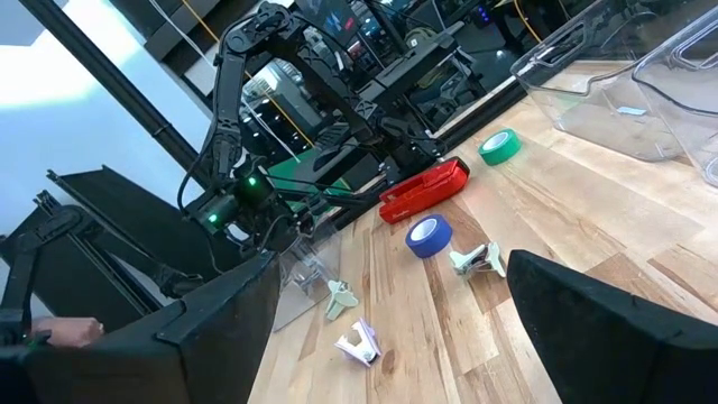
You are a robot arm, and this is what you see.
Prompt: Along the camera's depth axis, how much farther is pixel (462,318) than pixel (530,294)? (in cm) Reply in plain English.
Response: The camera's distance to pixel (462,318) is greater than its distance to pixel (530,294) by 26.1 centimeters.

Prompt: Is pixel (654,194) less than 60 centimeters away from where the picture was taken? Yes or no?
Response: Yes.

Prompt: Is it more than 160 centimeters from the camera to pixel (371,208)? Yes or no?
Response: No.

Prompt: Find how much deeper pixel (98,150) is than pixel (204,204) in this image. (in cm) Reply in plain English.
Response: Measured from the camera, pixel (98,150) sits behind pixel (204,204) by 235.8 centimeters.

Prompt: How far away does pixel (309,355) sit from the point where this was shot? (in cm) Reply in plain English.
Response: In camera coordinates, pixel (309,355) has a depth of 48.8 centimeters.

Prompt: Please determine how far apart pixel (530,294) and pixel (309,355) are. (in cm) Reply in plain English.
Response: The distance from pixel (530,294) to pixel (309,355) is 44.8 centimeters.

